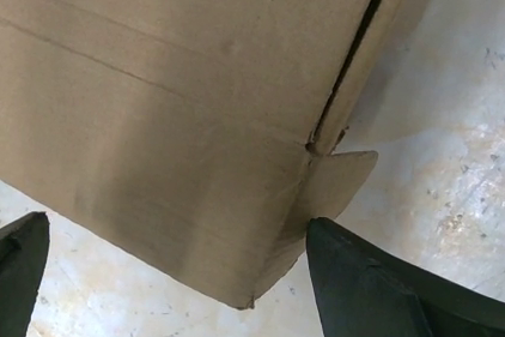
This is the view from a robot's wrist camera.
Prompt: Looking at the image, does the cardboard @ (129, 43) sit to the right of the end effector?
a: No b: Yes
Response: a

Prompt: The cardboard @ (129, 43): how far in front of the fingers, along the direction the hand points?
a: 5.4 cm b: 3.5 cm c: 2.2 cm
Response: b

